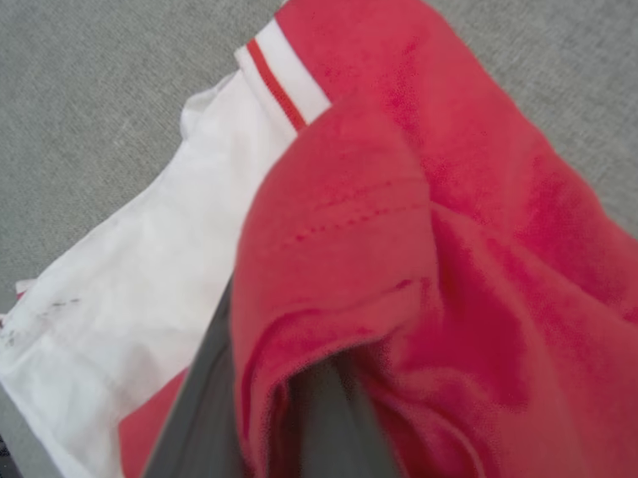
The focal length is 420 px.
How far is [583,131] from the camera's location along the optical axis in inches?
4.56

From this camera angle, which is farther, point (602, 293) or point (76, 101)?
point (76, 101)

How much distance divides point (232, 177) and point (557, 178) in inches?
3.29

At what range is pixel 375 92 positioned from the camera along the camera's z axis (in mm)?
108

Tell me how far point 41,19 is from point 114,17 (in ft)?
0.163

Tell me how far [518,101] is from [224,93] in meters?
0.083

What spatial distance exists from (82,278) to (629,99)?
0.533 ft

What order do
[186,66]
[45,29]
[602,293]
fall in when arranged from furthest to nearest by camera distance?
[45,29] → [186,66] → [602,293]

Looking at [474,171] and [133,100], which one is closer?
[474,171]

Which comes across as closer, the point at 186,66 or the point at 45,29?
the point at 186,66

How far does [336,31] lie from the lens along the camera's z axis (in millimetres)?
109

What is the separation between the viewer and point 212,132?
0.121 m

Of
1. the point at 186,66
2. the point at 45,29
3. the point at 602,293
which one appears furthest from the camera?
the point at 45,29

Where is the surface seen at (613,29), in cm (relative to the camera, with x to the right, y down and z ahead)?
(7.8, -5.6, 11.7)

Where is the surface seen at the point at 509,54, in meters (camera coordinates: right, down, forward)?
(0.053, -0.052, 0.122)

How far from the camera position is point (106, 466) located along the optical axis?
4.07 inches

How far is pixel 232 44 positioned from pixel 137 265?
0.283 feet

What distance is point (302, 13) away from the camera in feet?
0.364

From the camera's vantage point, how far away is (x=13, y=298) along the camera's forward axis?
0.565 ft

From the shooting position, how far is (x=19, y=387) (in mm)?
110

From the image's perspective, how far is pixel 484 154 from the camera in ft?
0.348

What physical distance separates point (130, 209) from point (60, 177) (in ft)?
0.203

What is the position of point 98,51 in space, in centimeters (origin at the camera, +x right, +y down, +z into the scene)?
(-9.6, -8.2, 16.4)
